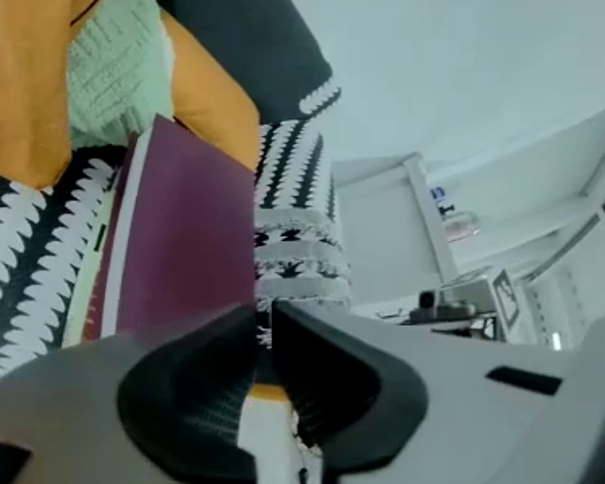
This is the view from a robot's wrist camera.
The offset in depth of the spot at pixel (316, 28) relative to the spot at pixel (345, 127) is -11 inches.
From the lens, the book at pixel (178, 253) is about 8 inches away.
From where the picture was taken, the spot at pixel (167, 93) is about 9 inches away.
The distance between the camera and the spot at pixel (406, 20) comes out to 17 inches.
